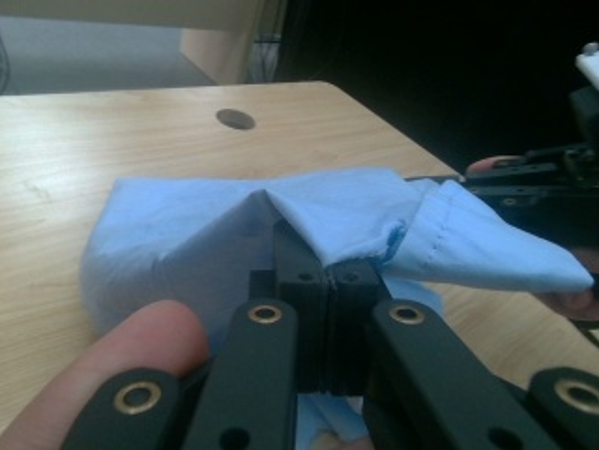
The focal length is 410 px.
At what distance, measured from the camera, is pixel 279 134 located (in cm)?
49.7

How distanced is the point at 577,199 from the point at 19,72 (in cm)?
207.2

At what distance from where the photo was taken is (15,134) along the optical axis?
34.5 centimetres

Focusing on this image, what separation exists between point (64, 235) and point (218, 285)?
183mm

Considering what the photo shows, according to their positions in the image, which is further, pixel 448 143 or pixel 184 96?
pixel 448 143

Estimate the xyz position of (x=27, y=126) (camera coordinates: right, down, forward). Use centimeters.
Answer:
(-25.2, -9.1, 35.7)

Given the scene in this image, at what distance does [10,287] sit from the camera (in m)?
0.24

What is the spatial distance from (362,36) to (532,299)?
1257 mm

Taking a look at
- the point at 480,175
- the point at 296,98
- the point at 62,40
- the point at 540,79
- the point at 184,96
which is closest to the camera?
the point at 480,175

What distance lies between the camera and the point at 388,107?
1405mm

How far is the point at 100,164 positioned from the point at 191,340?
0.33m

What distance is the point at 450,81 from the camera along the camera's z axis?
1.22 m

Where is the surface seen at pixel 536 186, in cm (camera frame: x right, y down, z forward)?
(12.9, -2.1, 22.9)

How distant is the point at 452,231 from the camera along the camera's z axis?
115 millimetres

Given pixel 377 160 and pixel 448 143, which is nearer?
pixel 377 160

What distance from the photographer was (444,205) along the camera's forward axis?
131 mm

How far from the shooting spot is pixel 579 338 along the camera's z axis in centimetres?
38.3
